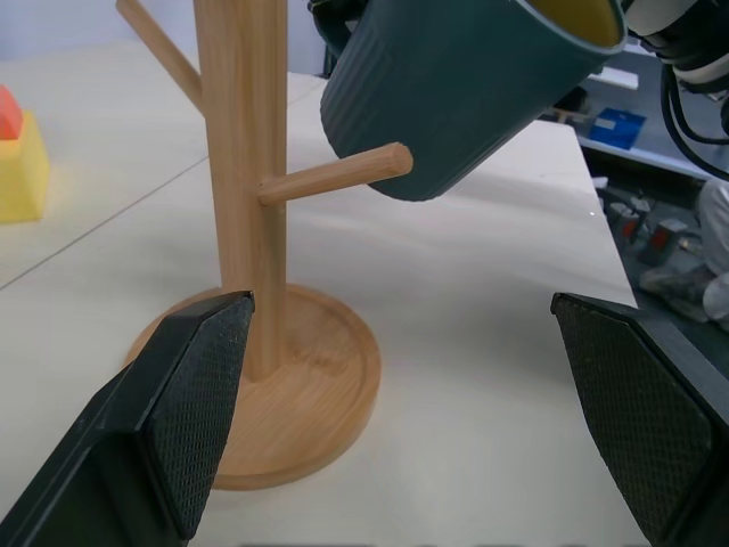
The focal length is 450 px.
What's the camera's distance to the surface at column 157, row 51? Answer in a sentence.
The surface at column 157, row 51 has a depth from the camera of 15.1 centimetres.
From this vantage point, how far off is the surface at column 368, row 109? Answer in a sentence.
The distance from the camera to the surface at column 368, row 109 is 18.2 centimetres.
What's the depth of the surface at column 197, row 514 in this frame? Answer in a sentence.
From the viewpoint of this photo, the surface at column 197, row 514 is 7.2 centimetres away.
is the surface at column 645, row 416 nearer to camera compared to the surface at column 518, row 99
Yep.
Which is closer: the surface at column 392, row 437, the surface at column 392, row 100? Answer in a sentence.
Between the surface at column 392, row 437 and the surface at column 392, row 100, the one that comes first in depth is the surface at column 392, row 100.
